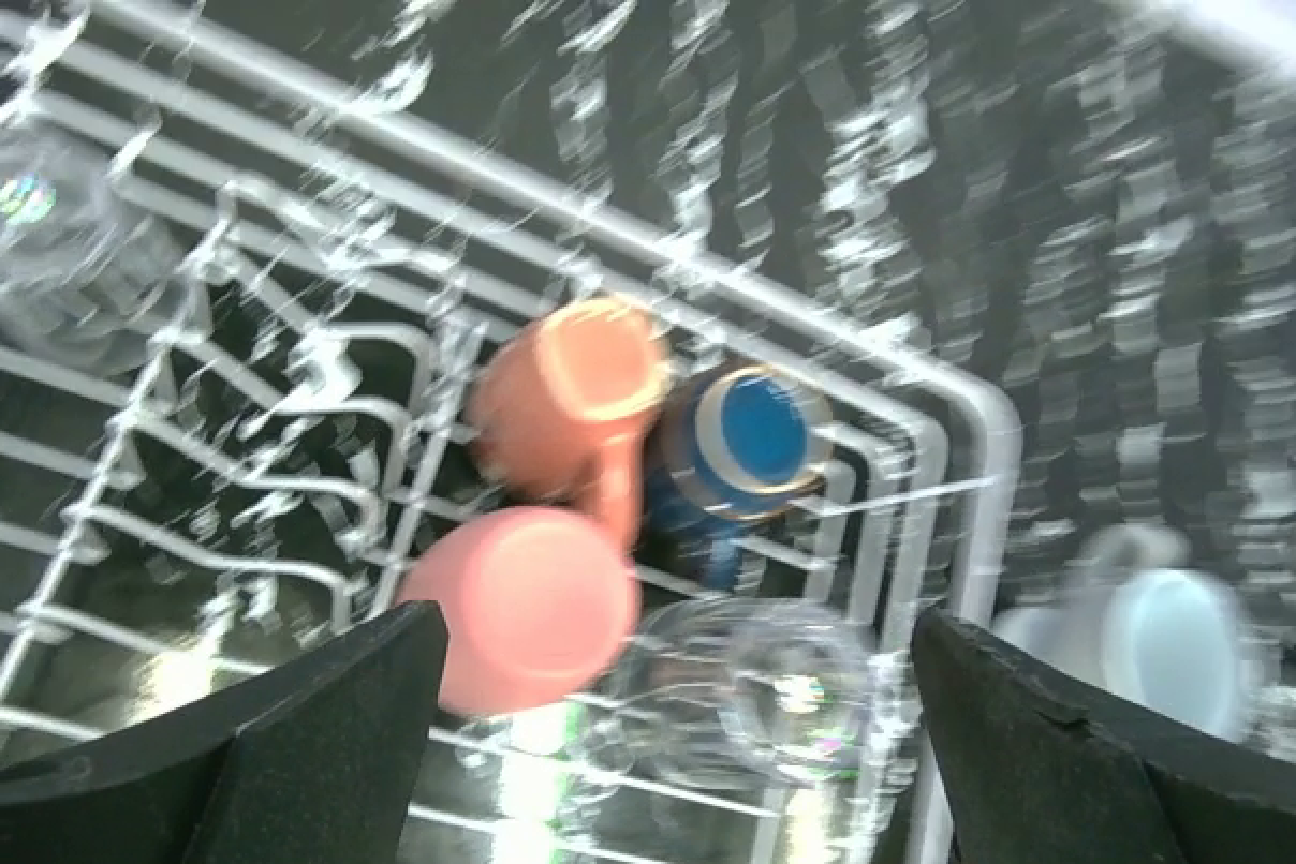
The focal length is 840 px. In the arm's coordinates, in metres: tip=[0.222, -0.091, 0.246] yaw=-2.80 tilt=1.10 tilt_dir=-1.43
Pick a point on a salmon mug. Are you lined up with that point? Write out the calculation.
Salmon mug: at (565, 406)
Spot straight below the gripper: (546, 653)
Error right in the picture ≈ 0.006 m
Error up in the picture ≈ 0.084 m
Picture right, in the arm's axes = (cos(yaw), sin(yaw)) = (cos(-2.80), sin(-2.80)) = (-0.942, -0.335)
Picture up, in the arm's axes = (-sin(yaw), cos(yaw)) = (0.335, -0.942)
Move = error right · picture right + error up · picture up = 0.006 · (-0.942, -0.335) + 0.084 · (0.335, -0.942) = (0.022, -0.081) m
New position = tip + move = (0.222, -0.091) + (0.022, -0.081) = (0.244, -0.172) m
Length of the move = √(0.022² + (-0.081)²) = 0.084 m
Lined up (within 0.02 m)? 0.084 ≥ 0.02, so no
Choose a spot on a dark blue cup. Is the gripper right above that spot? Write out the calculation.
Dark blue cup: at (737, 449)
Spot straight below the gripper: (546, 653)
Error right in the picture ≈ 0.072 m
Error up in the picture ≈ 0.078 m
Picture right, in the arm's axes = (cos(yaw), sin(yaw)) = (cos(-2.80), sin(-2.80)) = (-0.942, -0.335)
Picture up, in the arm's axes = (-sin(yaw), cos(yaw)) = (0.335, -0.942)
Move = error right · picture right + error up · picture up = 0.072 · (-0.942, -0.335) + 0.078 · (0.335, -0.942) = (-0.042, -0.098) m
New position = tip + move = (0.222, -0.091) + (-0.042, -0.098) = (0.180, -0.189) m
Length of the move = √((-0.042)² + (-0.098)²) = 0.107 m
Lined up (within 0.02 m)? 0.107 ≥ 0.02, so no
